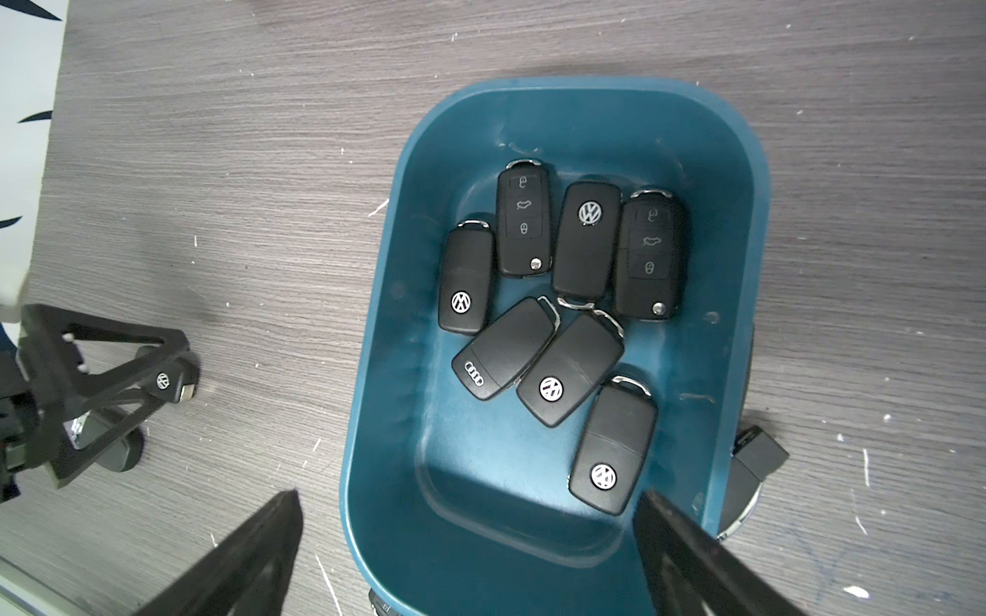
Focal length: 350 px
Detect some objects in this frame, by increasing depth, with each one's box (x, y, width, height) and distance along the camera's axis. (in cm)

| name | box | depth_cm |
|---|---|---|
| black car key | [614, 189, 73, 131] | 18.4 |
| black car key | [568, 376, 90, 139] | 18.9 |
| black car key | [553, 182, 68, 128] | 19.3 |
| black car key | [517, 310, 107, 117] | 19.5 |
| black car key | [497, 159, 55, 119] | 20.3 |
| black car key | [452, 296, 108, 104] | 20.5 |
| black car key | [438, 220, 56, 115] | 21.1 |
| blue plastic bin | [340, 78, 430, 538] | 22.3 |

